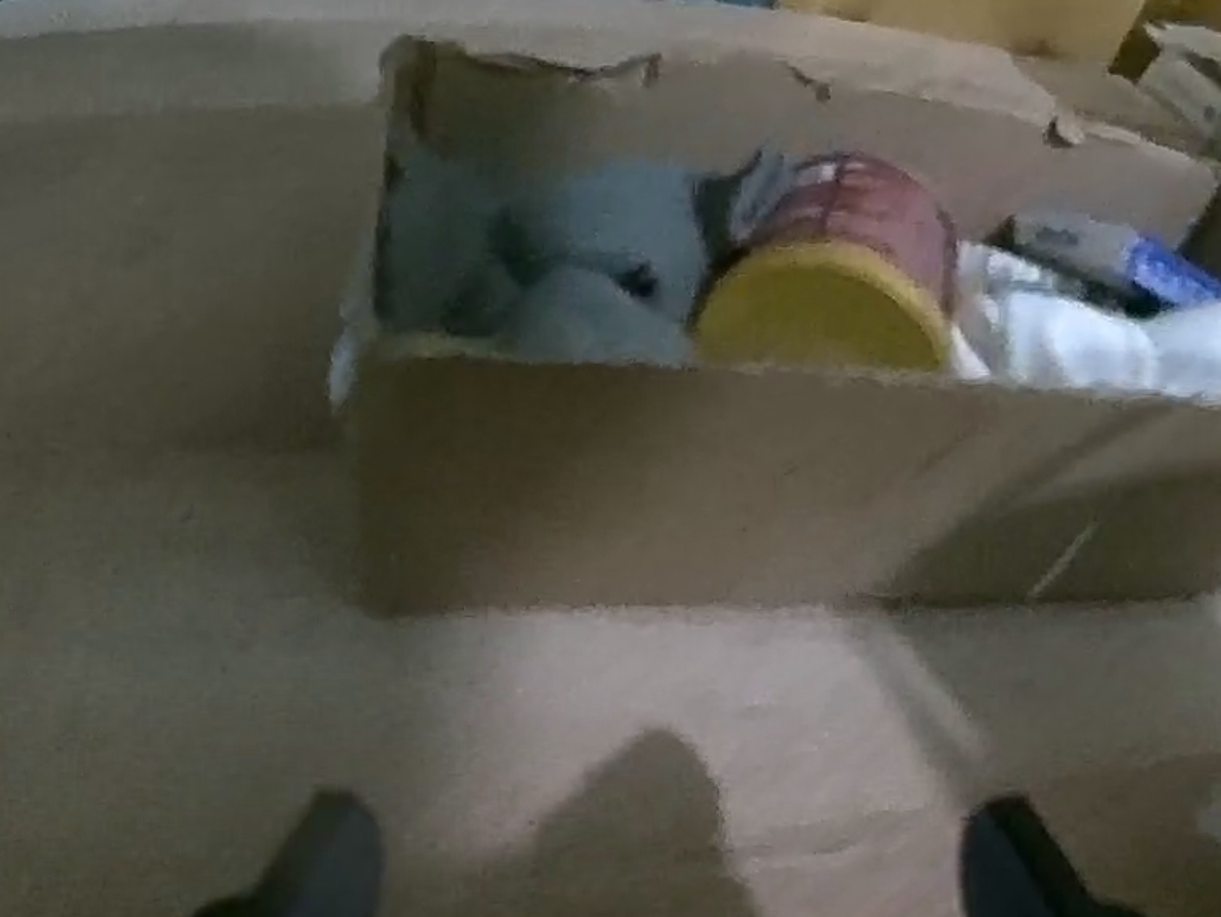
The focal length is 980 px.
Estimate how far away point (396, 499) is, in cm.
15.5
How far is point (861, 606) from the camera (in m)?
0.209
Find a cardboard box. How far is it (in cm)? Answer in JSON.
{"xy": [506, 477], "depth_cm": 15.4}
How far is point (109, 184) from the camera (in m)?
0.264
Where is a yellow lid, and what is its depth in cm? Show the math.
Pixel: (797, 305)
Opposite edges: (704, 299), (940, 308)
Size in pixels = sqrt((940 - 704)^2 + (308 - 299)^2) = 236 px
True size ≈ 4.9 cm
Distance = focal length * true size / size in pixels = 980 * 4.9 / 236 = 20.3 cm
